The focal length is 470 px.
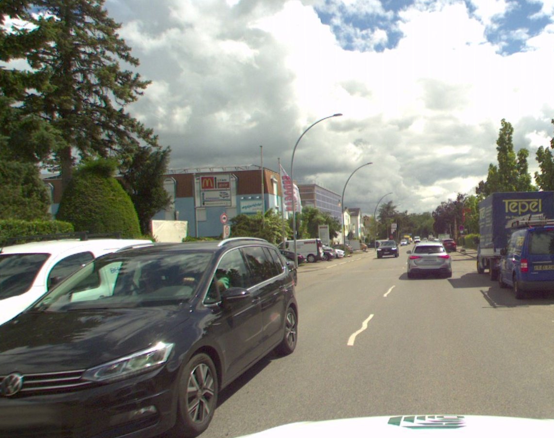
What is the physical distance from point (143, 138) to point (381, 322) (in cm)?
1420

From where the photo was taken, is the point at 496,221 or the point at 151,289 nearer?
the point at 151,289

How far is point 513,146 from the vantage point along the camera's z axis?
3334 cm

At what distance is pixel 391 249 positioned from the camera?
42665 mm

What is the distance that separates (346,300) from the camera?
1238cm

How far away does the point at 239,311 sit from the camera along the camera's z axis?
5.18m

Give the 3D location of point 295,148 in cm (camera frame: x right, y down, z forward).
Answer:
(147, -458, 3256)

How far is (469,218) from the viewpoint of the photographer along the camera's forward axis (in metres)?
68.9

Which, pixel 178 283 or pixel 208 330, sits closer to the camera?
pixel 208 330

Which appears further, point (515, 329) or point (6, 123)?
point (6, 123)

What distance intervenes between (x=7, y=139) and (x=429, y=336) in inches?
405

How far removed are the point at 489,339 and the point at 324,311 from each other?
468 centimetres

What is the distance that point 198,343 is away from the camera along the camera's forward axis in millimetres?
4649

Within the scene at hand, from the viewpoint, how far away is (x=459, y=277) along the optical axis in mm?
17315

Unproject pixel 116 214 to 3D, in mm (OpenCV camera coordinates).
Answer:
(-4291, -97, 15557)

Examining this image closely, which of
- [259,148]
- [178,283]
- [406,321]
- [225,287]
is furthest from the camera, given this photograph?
[259,148]

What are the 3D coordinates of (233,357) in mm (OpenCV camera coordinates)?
(-370, 1324, 4832)

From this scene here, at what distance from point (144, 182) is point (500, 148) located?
25.9m

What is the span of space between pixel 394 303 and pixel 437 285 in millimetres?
4461

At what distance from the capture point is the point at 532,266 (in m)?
9.73

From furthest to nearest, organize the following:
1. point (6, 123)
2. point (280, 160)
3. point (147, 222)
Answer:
point (280, 160)
point (147, 222)
point (6, 123)

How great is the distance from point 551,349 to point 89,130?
17.6 m

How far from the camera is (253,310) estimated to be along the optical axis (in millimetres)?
5405
